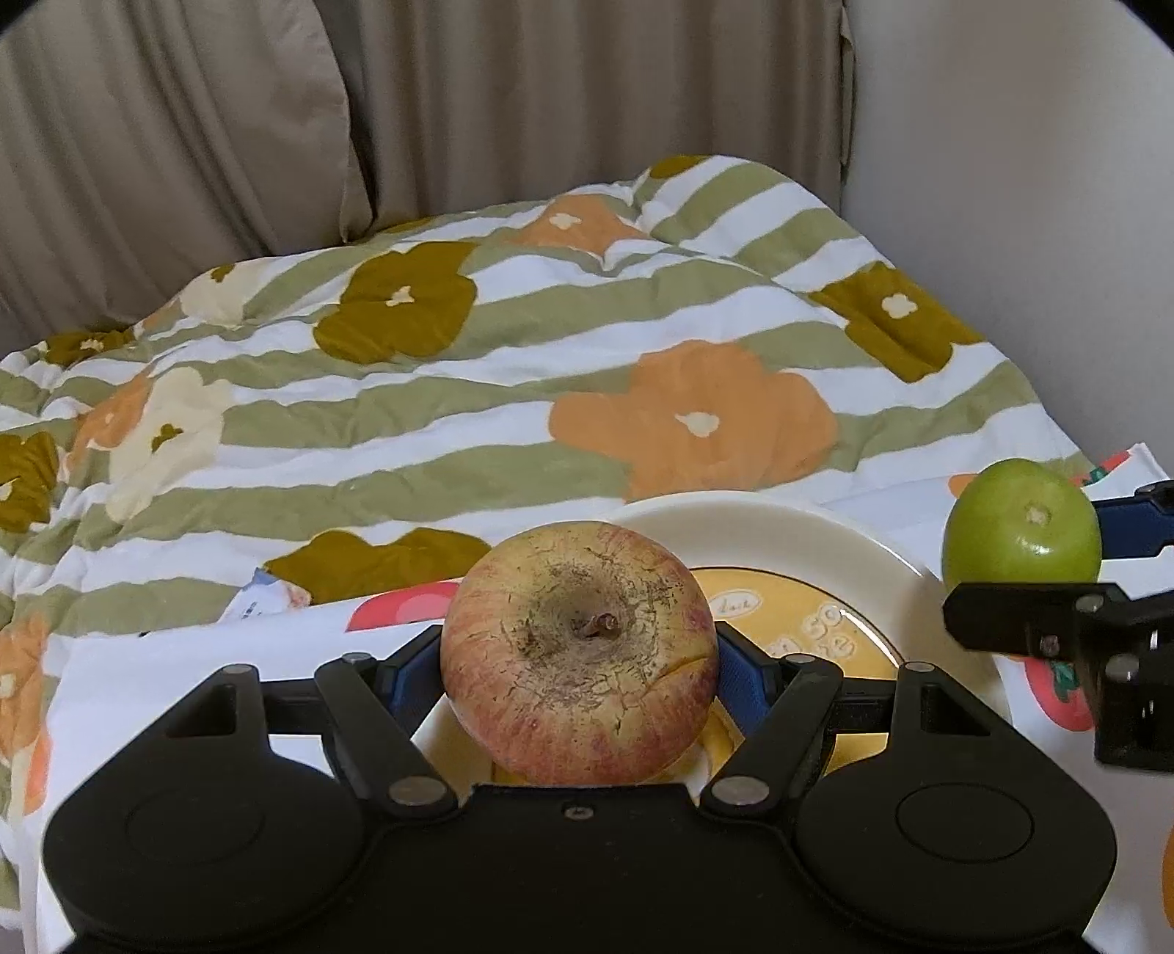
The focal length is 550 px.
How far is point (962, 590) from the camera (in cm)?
11.4
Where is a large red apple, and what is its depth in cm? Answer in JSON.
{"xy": [577, 643], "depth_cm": 11.5}
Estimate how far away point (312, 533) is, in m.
0.525
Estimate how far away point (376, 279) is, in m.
0.750
